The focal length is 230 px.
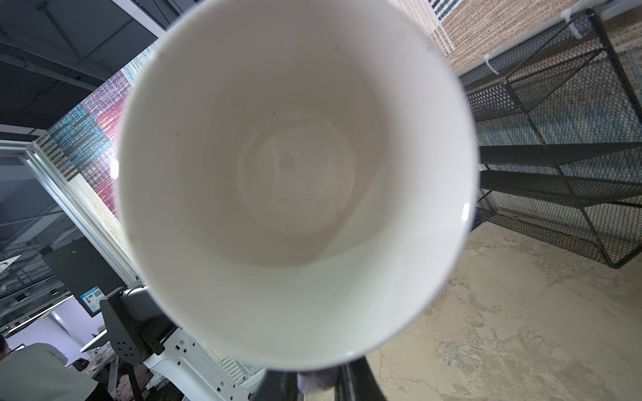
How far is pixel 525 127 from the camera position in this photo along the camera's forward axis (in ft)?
1.58

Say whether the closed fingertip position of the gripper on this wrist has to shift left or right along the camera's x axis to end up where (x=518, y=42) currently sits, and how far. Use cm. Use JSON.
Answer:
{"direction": "right", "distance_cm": 31.6}

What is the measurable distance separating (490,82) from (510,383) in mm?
489

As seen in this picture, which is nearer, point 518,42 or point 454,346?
point 518,42

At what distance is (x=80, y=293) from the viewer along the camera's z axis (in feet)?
2.28

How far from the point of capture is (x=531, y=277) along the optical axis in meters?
0.46

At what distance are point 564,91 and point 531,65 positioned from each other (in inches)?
3.30

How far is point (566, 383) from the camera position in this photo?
12.20 inches

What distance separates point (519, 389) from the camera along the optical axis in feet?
1.09

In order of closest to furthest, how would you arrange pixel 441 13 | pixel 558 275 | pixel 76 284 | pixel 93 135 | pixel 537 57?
pixel 537 57, pixel 558 275, pixel 441 13, pixel 93 135, pixel 76 284

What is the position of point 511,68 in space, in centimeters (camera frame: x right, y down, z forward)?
(33.6, -21.0, 39.0)

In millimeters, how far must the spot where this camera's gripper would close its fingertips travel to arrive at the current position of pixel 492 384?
445

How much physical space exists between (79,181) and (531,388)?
110.4 cm

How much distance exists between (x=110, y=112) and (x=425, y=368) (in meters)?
0.98

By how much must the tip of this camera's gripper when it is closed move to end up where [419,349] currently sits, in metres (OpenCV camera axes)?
(0.216, 0.249, 0.383)

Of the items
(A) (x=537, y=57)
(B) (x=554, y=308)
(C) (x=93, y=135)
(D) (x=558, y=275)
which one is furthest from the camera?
(C) (x=93, y=135)

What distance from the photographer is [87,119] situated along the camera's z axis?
637 millimetres

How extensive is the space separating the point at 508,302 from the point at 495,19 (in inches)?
19.52

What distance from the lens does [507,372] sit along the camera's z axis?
1.176ft

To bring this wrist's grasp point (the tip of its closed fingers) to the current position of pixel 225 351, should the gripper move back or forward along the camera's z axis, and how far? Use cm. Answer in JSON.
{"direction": "back", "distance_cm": 4.0}

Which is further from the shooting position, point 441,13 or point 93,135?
point 93,135

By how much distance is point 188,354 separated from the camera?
0.38m

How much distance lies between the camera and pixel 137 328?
1.129ft

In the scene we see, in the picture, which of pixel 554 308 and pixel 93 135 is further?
pixel 93 135

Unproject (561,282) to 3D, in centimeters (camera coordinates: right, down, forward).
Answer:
(44.9, 14.6, 41.4)

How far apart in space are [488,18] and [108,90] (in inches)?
36.19

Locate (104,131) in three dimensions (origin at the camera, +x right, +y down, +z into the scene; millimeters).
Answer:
(-606, -177, 642)
